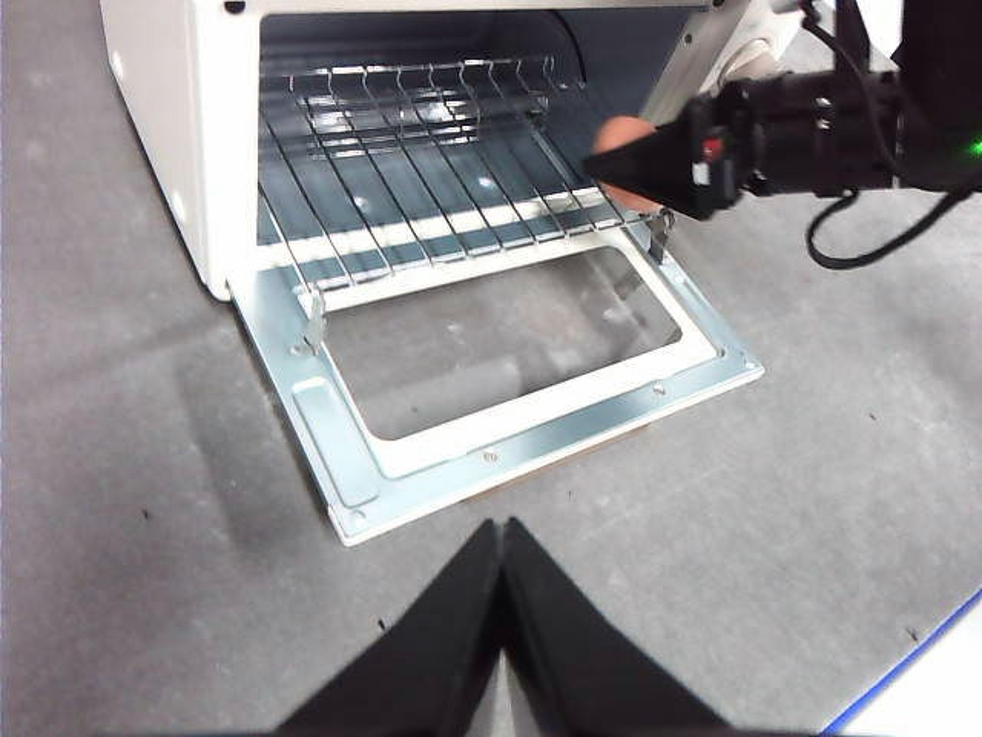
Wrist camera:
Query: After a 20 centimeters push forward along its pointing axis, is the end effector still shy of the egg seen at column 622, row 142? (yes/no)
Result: Yes.
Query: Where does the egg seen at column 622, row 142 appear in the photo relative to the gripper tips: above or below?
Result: Above.
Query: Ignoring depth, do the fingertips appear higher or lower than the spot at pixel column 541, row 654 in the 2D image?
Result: Higher.
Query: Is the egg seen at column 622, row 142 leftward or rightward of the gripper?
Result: Right.
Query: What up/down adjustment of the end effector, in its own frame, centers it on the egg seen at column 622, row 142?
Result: Up by 5.3 centimeters.
